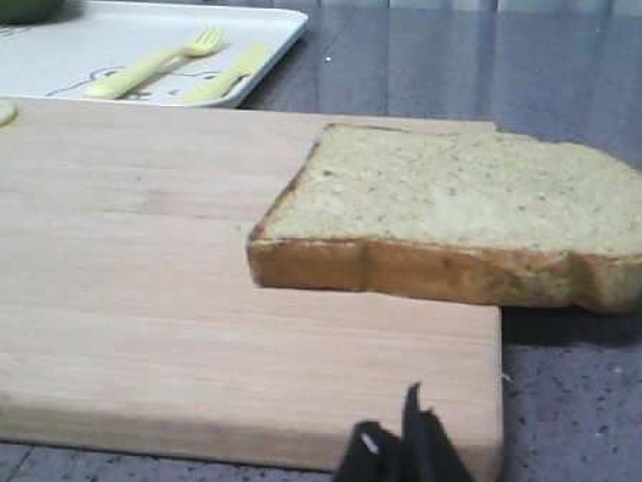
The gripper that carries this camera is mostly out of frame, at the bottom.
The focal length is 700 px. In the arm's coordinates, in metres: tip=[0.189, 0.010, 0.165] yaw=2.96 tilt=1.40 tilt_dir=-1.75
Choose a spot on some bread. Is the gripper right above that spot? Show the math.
Bread: pixel (462, 225)
Spot straight below the gripper: below the image
Error right in the image ≈ 0.022 m
Error up in the image ≈ 0.137 m
Image right, in the arm's axes = (cos(yaw), sin(yaw)) = (cos(2.96), sin(2.96)) = (-0.984, 0.181)
Image up, in the arm's axes = (-sin(yaw), cos(yaw)) = (-0.181, -0.984)
Move = error right * image right + error up * image up = 0.022 * (-0.984, 0.181) + 0.137 * (-0.181, -0.984) = (-0.046, -0.131) m
New position = tip + move = (0.189, 0.010) + (-0.046, -0.131) = (0.143, -0.121) m
Distance to move = sqrt((-0.046)^2 + (-0.131)^2) = 0.139 m
Lined up (within 0.02 m)? 0.139 >= 0.02, so no
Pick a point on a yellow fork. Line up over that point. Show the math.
Yellow fork: pixel (154, 68)
Spot straight below the gripper: below the image
Error right in the image ≈ -0.163 m
Error up in the image ≈ 0.399 m
Image right, in the arm's axes = (cos(yaw), sin(yaw)) = (cos(2.96), sin(2.96)) = (-0.984, 0.181)
Image up, in the arm's axes = (-sin(yaw), cos(yaw)) = (-0.181, -0.984)
Move = error right * image right + error up * image up = -0.163 * (-0.984, 0.181) + 0.399 * (-0.181, -0.984) = (0.088, -0.422) m
New position = tip + move = (0.189, 0.010) + (0.088, -0.422) = (0.277, -0.412) m
Distance to move = sqrt(0.088^2 + (-0.422)^2) = 0.431 m
Lined up before moving (within 0.02 m)? 0.431 >= 0.02, so no
